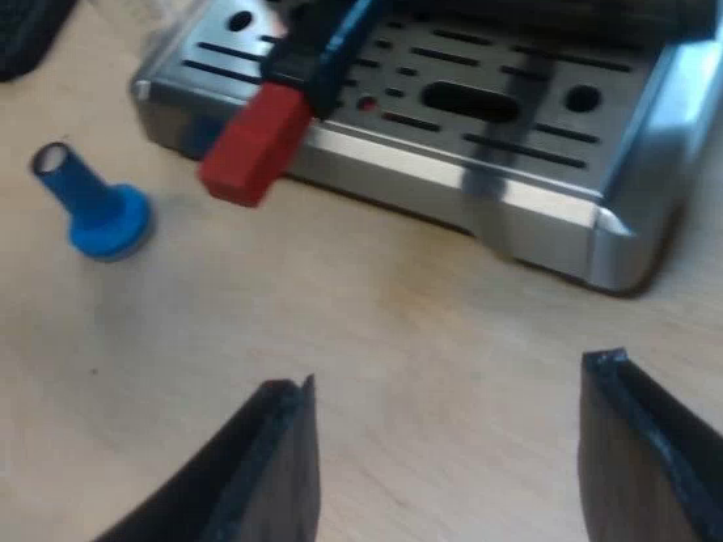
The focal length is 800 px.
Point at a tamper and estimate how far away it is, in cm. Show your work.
Position in the image: (92, 204)
Edges: (33, 173), (143, 242)
Apparent size = sqrt((143 - 33)**2 + (242 - 173)**2) = 130 px
True size ~ 7.3 cm
Distance from the camera = focal length * true size / apparent size = 800 * 7.3 / 130 = 44.9 cm
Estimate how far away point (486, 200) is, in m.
0.39
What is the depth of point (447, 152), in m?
0.41
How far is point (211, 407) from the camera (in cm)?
42.1
